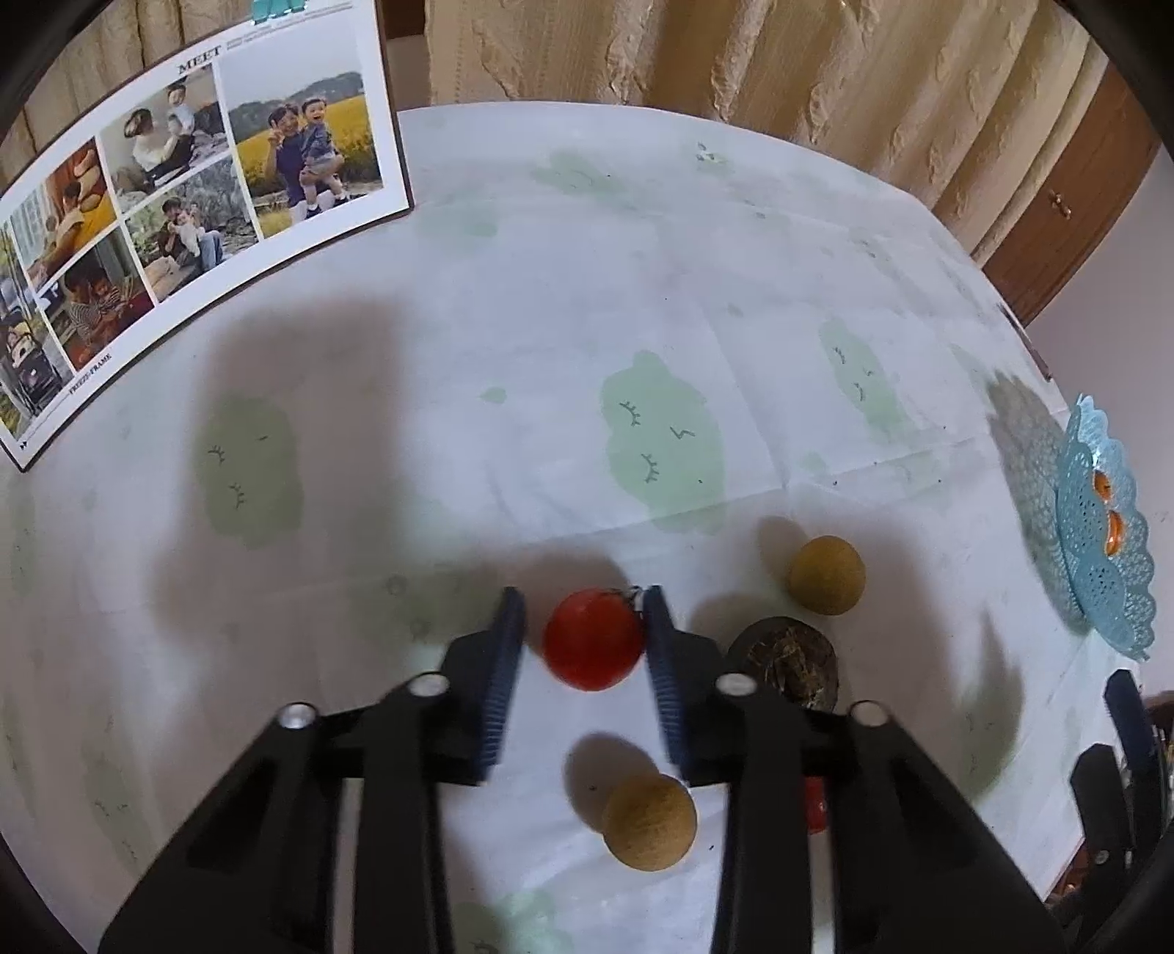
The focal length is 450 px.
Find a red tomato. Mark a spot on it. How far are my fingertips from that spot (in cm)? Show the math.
Where the fingertips would meet: at (581, 601), depth ≈ 13.1 cm
Red tomato: at (593, 637), depth ≈ 10.9 cm
Ahead = object depth − fingertip depth = 10.9 − 13.1 = -2.2 cm
Right of the fingertips ≈ 0.3 cm
Down from the fingertips ≈ 0.4 cm
Distance = √(ahead² + right² + down²) = √((-2.2)² + 0.3² + 0.4²) = 2.3 cm
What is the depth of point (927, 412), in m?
0.191
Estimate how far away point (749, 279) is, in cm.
20.4
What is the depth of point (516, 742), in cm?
10.9
